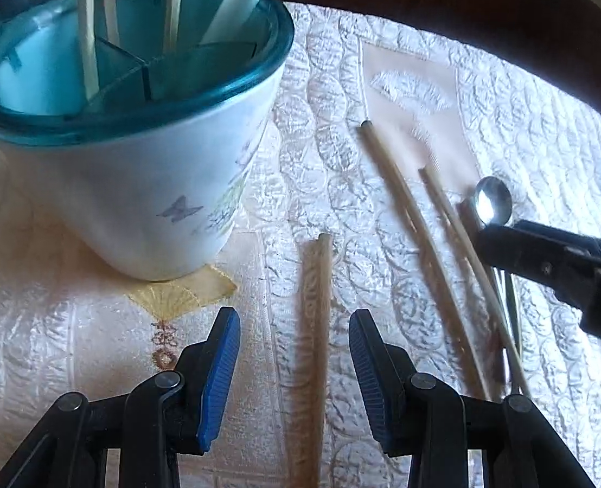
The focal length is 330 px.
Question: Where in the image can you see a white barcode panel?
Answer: I'd need a view that shows the white barcode panel, and this one doesn't.

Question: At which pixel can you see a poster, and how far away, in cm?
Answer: This image doesn't seem to have a poster in it.

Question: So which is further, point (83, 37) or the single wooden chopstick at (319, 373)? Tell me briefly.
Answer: The single wooden chopstick at (319, 373) is deeper.

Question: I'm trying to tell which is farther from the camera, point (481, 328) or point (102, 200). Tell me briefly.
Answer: Point (481, 328) lies farther out.

